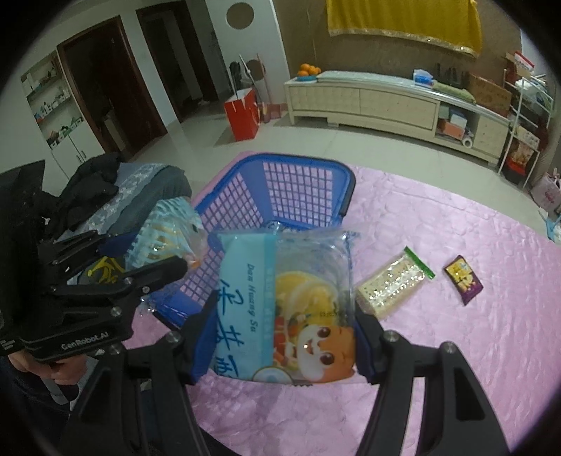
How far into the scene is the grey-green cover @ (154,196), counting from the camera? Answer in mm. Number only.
592
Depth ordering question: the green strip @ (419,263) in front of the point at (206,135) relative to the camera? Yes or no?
Yes
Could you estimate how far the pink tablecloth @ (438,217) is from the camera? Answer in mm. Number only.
312
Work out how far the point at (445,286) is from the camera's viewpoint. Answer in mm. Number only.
240
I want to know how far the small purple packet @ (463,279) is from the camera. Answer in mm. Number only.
229
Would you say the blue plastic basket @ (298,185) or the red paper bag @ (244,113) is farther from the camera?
red paper bag
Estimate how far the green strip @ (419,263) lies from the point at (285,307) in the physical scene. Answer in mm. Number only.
258
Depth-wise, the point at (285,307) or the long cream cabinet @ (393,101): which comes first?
point at (285,307)
